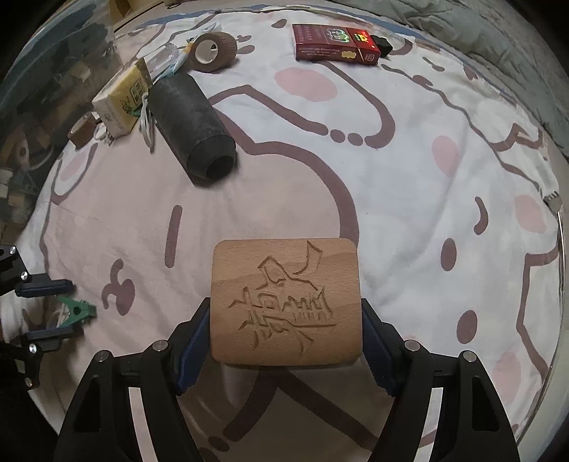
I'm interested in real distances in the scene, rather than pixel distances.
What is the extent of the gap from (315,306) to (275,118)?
0.435 ft

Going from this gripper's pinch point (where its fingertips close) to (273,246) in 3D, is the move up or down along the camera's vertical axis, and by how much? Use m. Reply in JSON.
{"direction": "up", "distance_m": 0.036}

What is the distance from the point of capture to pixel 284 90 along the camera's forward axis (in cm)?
15.4

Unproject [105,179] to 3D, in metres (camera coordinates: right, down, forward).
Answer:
(-0.160, -0.057, 0.138)

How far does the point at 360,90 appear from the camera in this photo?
153 millimetres

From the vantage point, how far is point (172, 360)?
0.066 meters

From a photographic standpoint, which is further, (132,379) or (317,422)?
(317,422)

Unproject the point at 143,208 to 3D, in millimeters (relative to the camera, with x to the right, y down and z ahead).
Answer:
(-99, -25, 127)

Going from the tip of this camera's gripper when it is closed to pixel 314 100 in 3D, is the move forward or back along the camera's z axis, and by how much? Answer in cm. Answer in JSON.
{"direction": "forward", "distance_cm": 2.1}

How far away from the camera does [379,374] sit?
0.072 metres

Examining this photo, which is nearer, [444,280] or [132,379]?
[132,379]

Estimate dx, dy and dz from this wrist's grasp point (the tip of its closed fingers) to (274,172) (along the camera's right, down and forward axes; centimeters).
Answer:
(-0.9, -8.2, 0.3)

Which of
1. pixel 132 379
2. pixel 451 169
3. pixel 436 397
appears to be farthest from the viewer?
pixel 451 169

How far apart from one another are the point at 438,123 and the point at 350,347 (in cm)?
19.7

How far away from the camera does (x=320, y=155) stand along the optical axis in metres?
0.135

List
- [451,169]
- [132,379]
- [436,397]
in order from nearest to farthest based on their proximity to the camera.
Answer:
[132,379] < [436,397] < [451,169]

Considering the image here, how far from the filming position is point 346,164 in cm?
13.4

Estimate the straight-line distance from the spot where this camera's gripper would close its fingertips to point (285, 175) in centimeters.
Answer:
8.0

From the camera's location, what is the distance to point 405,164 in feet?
0.435

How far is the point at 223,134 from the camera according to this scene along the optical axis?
120 mm

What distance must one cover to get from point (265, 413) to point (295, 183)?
0.137 meters

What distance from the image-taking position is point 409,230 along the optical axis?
0.396 feet

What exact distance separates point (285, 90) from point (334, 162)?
86mm

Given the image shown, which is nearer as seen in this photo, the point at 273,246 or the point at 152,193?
the point at 273,246

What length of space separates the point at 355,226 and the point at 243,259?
0.065 meters

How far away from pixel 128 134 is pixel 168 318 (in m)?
0.175

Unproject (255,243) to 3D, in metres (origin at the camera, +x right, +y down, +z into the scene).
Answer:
(-0.016, 0.000, 0.110)
